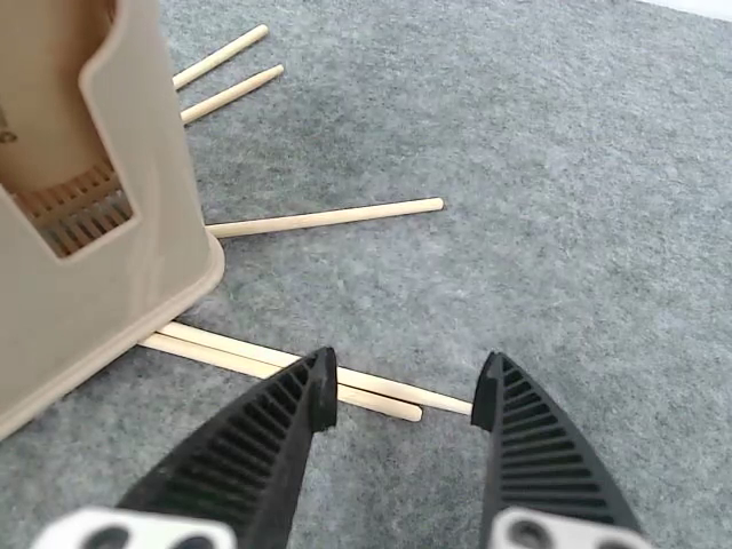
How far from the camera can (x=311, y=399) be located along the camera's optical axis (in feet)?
0.386

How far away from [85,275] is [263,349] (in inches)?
2.56

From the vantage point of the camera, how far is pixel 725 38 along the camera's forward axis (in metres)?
0.337

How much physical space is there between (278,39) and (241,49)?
0.075 ft

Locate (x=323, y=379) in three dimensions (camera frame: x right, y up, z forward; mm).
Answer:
(-9, -26, 121)

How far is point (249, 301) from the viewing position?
0.203m

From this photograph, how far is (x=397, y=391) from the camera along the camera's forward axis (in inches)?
7.31

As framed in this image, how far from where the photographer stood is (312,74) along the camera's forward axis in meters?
0.282

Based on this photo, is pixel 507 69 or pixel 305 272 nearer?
pixel 305 272

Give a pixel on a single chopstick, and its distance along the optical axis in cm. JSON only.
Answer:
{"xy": [326, 217], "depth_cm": 22.6}

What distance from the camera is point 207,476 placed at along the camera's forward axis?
8.6cm

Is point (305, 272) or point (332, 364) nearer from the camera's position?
point (332, 364)

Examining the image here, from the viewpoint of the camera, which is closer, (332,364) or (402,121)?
(332,364)

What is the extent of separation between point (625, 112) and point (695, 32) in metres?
0.114

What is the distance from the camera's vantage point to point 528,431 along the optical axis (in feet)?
0.341

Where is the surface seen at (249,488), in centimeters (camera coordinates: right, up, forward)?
(-1.8, -3.6, 8.6)

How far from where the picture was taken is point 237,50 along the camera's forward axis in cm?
28.5

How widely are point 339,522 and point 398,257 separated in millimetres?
104

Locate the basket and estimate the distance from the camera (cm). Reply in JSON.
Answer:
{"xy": [103, 263], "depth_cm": 15.2}
